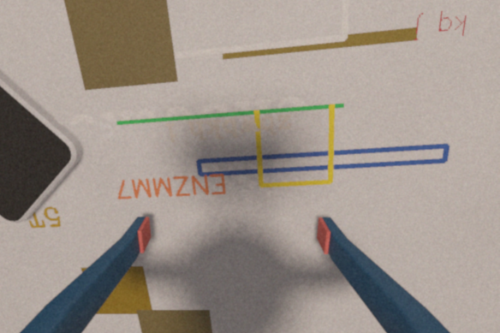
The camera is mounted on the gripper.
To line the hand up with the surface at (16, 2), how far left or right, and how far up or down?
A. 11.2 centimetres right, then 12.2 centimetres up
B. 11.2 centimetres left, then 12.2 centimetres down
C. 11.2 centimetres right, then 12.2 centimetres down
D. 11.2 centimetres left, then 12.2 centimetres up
D. 11.2 centimetres left, then 12.2 centimetres up
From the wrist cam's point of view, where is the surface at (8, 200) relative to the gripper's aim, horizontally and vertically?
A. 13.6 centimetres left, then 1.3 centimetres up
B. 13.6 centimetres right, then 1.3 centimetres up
A. 13.6 centimetres left, then 1.3 centimetres up
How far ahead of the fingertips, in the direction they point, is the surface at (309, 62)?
0.5 centimetres
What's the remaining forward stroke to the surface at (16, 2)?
1.4 centimetres
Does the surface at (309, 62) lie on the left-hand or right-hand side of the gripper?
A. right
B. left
A. right
